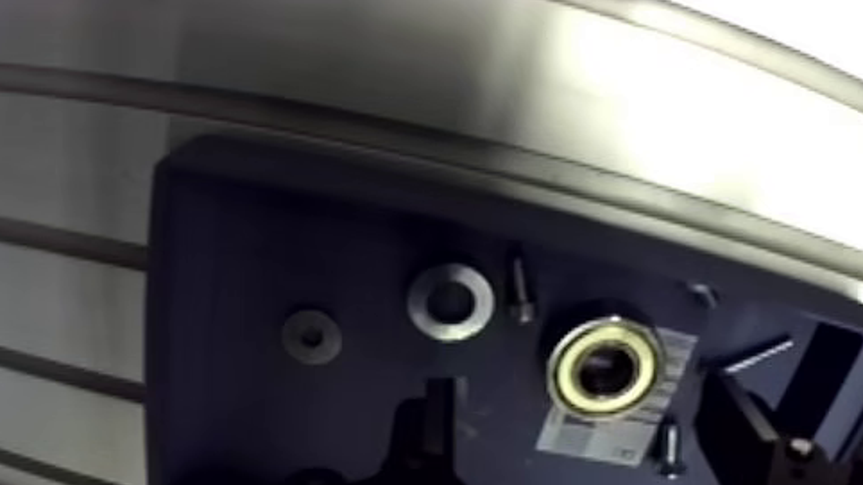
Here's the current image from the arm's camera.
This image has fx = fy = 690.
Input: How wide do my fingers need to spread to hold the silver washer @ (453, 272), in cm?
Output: 2.3 centimeters
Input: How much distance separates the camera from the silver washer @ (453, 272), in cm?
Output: 18.3 centimeters
